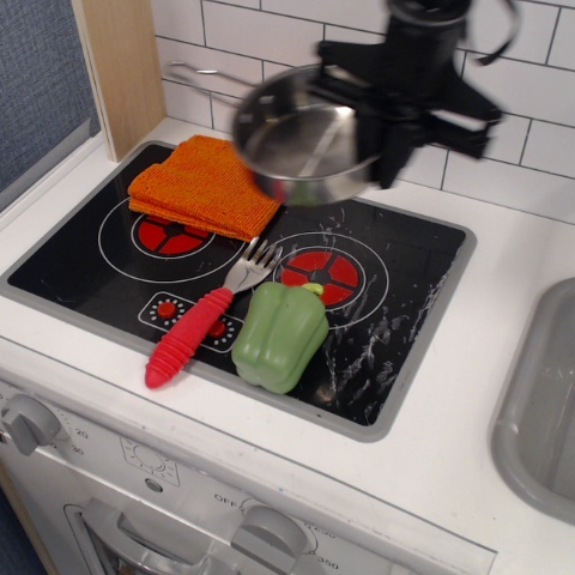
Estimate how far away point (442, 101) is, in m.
0.366
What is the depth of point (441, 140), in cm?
38.5
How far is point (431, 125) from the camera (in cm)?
38.1
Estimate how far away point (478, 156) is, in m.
0.380
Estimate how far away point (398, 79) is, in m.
0.363
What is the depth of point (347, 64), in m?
0.377
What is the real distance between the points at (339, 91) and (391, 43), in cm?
5.2
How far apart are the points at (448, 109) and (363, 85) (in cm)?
5.4
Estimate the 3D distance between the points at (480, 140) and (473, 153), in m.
0.008
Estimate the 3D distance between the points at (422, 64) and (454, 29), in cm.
2.4
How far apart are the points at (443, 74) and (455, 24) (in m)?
0.050
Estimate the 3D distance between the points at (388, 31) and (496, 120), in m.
0.069
